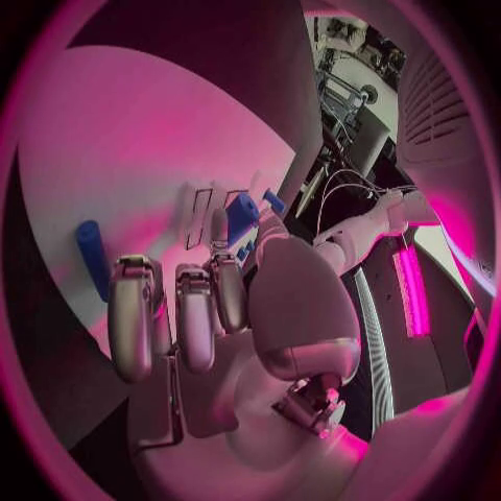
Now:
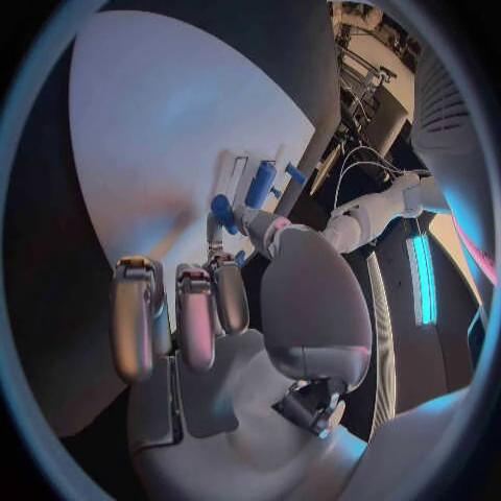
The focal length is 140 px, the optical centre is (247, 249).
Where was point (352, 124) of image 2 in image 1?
[335, 146]
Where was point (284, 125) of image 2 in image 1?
[258, 151]
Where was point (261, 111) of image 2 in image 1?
[229, 136]
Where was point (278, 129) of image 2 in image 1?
[251, 156]
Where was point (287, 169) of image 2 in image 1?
[265, 197]
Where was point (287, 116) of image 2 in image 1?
[262, 141]
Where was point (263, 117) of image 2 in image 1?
[232, 143]
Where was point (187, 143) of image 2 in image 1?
[139, 178]
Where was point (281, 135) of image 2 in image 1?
[255, 161]
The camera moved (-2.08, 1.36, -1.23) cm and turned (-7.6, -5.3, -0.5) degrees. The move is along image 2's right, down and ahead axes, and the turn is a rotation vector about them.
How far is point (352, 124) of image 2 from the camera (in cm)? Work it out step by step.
Same point in image 1: (335, 146)
Lens distortion: too large to triangulate
Depth by eye ≈ 47.4 cm
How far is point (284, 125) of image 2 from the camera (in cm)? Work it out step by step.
Same point in image 1: (258, 151)
Lens distortion: too large to triangulate
Depth by eye ≈ 16.7 cm
